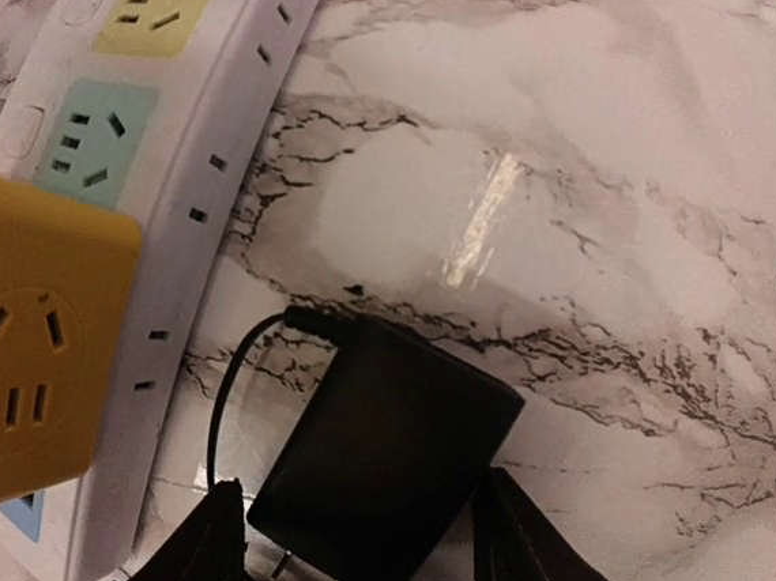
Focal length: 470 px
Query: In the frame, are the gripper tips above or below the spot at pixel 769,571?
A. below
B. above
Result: B
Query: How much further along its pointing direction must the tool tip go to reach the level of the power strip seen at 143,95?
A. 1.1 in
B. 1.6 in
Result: B
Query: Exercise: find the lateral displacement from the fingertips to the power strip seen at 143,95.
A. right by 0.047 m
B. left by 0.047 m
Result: B
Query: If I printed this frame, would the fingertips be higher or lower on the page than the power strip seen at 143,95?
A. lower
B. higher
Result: A
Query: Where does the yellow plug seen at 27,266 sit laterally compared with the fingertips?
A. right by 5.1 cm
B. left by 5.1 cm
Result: B
